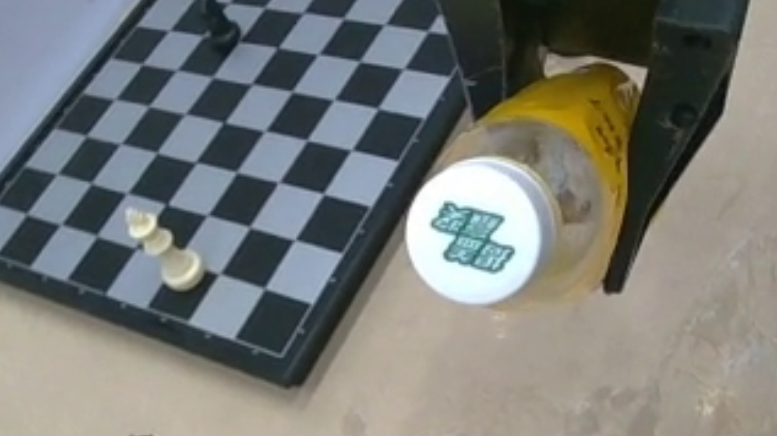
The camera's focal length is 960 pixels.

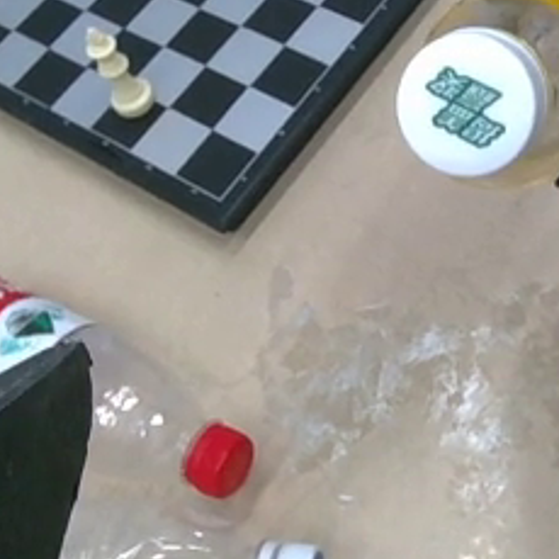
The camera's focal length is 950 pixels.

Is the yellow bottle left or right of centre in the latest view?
right
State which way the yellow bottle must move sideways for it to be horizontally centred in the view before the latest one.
left
